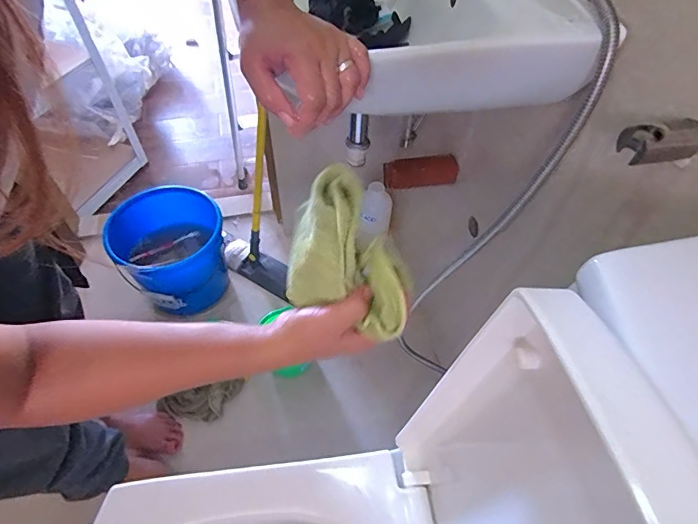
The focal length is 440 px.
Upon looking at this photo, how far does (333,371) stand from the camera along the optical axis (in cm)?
106.4

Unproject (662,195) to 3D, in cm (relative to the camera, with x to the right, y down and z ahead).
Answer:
(29.2, -6.1, 41.3)

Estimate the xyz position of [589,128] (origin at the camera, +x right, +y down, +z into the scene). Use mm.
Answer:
(259, -143, 476)

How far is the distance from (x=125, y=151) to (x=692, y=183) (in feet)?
5.493

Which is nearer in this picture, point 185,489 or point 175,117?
point 185,489

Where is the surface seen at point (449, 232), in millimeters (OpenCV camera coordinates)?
(194, -56, 857)

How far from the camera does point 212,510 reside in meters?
0.546

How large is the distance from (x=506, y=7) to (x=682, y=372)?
1.236 feet

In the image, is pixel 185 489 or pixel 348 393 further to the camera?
pixel 348 393

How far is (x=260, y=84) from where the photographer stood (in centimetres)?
35.0

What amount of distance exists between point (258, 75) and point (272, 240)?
1009 mm

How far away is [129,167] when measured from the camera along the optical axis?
158.5cm

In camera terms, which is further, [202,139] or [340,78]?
[202,139]

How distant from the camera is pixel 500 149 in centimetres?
70.1

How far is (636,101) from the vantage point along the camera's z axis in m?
0.419

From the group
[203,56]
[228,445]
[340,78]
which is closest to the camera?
[340,78]

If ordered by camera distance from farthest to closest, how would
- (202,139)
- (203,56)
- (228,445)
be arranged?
(203,56), (202,139), (228,445)

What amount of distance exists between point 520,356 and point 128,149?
1.645m

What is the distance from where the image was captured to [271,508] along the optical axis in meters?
0.555

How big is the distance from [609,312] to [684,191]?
0.688 ft

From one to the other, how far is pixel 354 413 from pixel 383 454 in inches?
17.55

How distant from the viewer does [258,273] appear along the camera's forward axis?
3.977ft

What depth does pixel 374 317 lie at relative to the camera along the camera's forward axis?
359 millimetres
